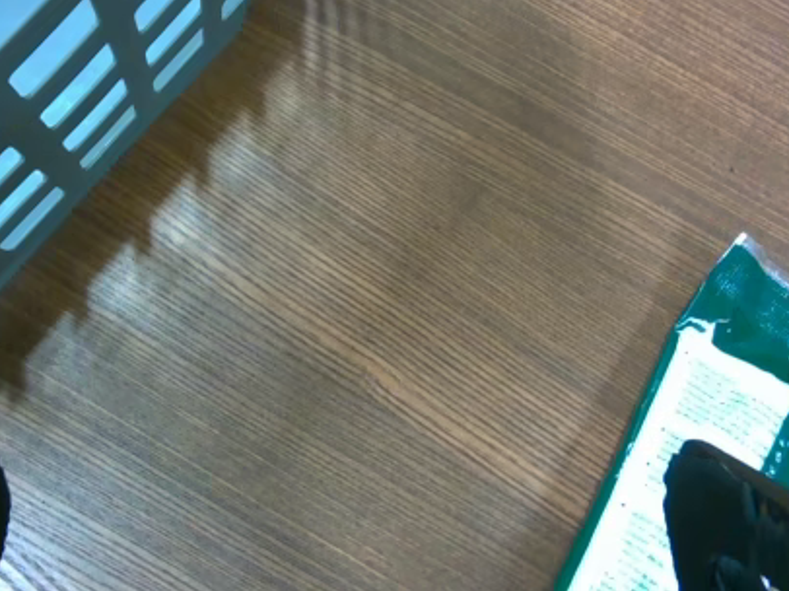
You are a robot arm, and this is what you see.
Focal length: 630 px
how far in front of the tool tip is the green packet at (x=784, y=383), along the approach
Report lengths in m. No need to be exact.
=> Moving straight along its axis, the tool tip reaches the level of the green packet at (x=784, y=383) after 0.14 m.
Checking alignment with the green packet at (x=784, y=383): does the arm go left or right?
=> To bring the tool in line with the green packet at (x=784, y=383), nudge it right.
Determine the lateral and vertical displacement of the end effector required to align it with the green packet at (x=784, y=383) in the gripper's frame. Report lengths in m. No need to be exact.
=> To center the green packet at (x=784, y=383) on the tool axis, the gripper moves 0.18 m to the right and 0.09 m down.
